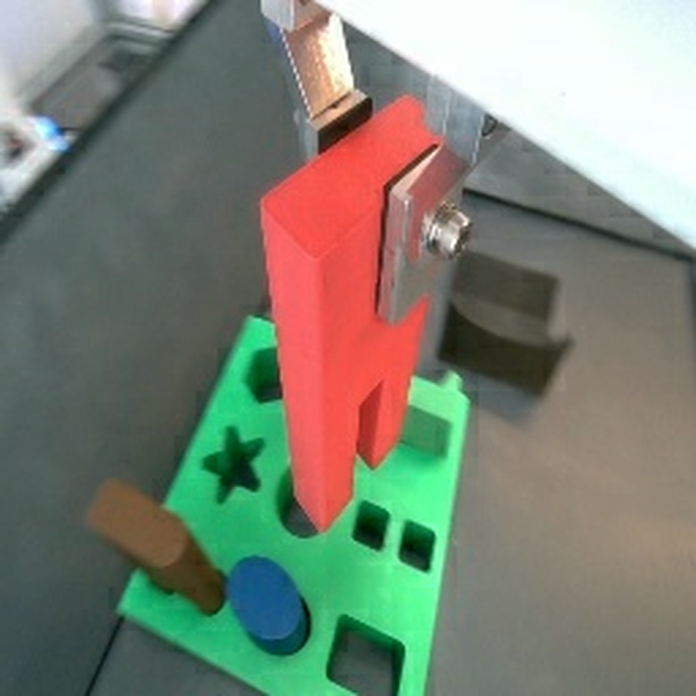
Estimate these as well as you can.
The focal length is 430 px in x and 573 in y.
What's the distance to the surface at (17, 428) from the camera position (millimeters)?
Approximately 322mm.

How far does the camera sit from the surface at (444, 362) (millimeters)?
Close to 481mm.

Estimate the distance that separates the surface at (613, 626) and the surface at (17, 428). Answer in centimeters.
That's roughly 49.9cm.

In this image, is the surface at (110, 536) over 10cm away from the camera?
Yep

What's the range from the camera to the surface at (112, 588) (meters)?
It's roughly 0.359m from the lens.

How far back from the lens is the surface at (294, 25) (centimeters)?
11.7cm, roughly.

